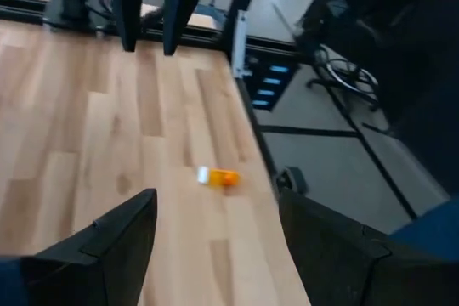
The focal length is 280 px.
> Along the gripper's pointing direction, how far is the fingertip plane from the small orange white-capped bottle in centimetres? Leave out the unit.
31.5
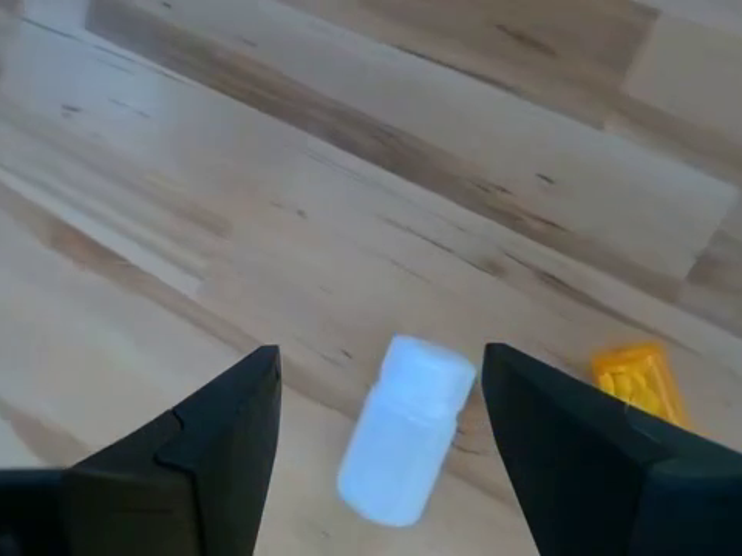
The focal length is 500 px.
> Along the gripper's pointing direction, how far is the fingertip plane from the white bottle in centimetres? Leave out the unit.
6.0
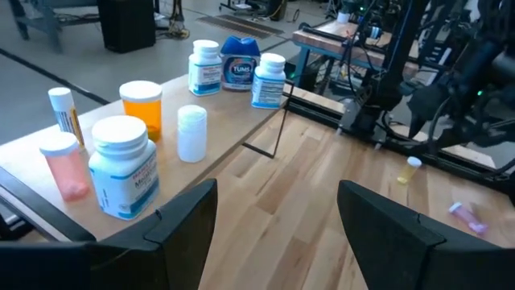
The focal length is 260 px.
> Along the gripper's pointing direction, how far is the fingertip plane from the white jar near (124, 160) in centimetres? Leave out the unit.
9.0
